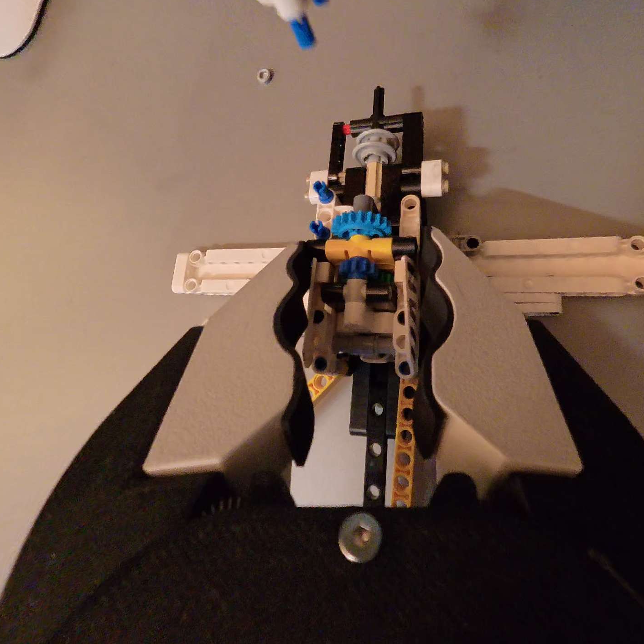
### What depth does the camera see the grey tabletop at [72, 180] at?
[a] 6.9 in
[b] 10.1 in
[b]

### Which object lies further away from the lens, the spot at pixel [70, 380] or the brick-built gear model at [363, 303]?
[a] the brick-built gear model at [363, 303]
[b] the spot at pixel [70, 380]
[b]

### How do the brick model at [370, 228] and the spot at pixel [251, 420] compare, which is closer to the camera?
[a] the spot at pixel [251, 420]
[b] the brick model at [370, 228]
[a]

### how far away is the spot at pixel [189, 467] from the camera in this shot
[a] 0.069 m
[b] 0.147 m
[a]

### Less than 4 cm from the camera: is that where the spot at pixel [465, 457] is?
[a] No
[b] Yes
[a]

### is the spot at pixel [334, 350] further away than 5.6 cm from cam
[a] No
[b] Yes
[b]

